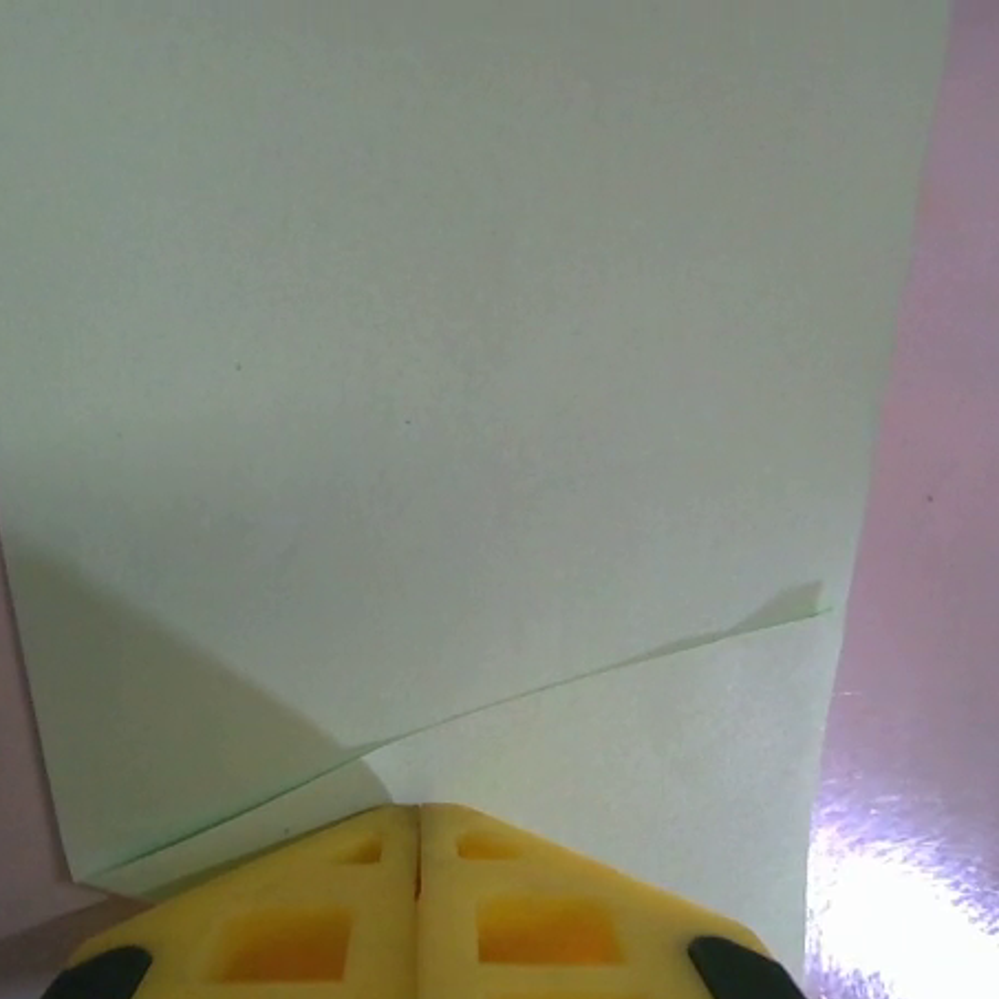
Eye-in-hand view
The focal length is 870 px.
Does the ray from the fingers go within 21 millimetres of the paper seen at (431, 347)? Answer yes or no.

no

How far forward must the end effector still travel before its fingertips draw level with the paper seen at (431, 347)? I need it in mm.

about 9 millimetres

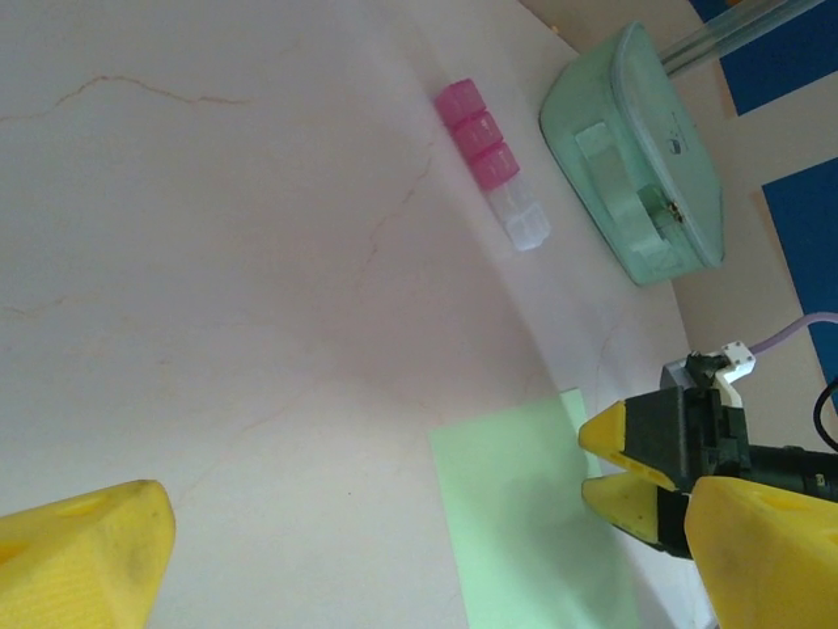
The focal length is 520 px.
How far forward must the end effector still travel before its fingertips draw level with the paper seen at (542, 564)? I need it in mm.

about 171 millimetres

